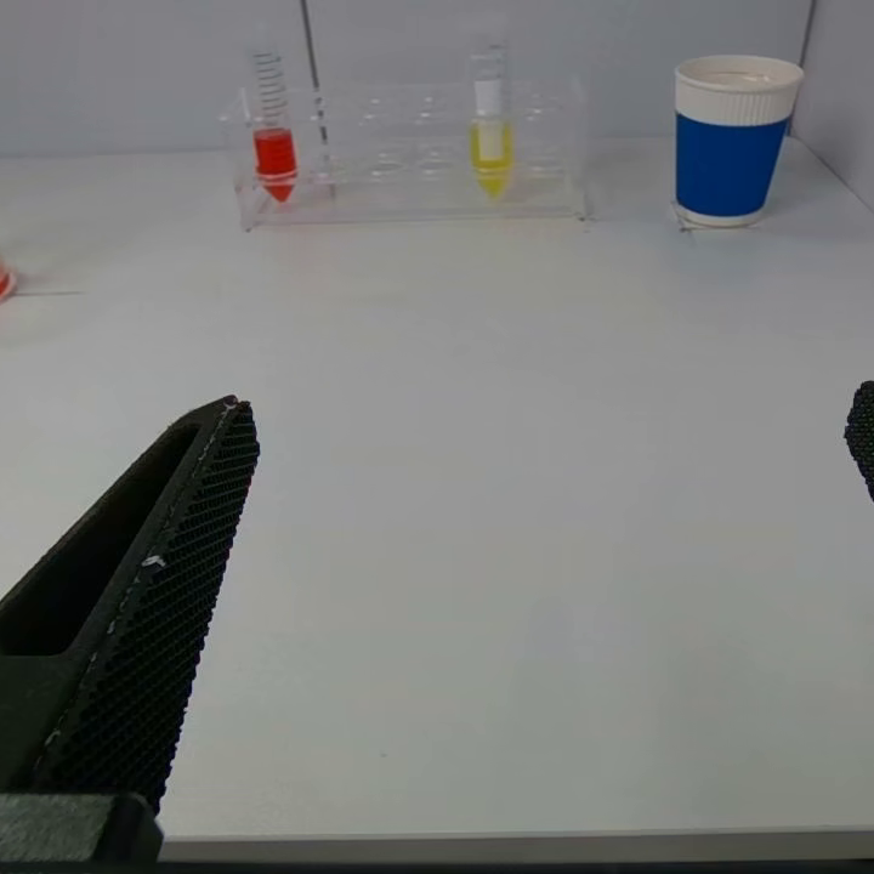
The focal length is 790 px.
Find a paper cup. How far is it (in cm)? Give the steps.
Location: (725, 159)
Endpoints: (739, 56), (739, 225)
Size in the image = 225 - 56 = 169 px
Real size ~ 10.9 cm
Distance from the camera = focal length * real size / size in the image = 790 * 10.9 / 169 = 51.0 cm
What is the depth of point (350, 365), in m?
0.404
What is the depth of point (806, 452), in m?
0.341
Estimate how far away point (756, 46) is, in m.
0.632
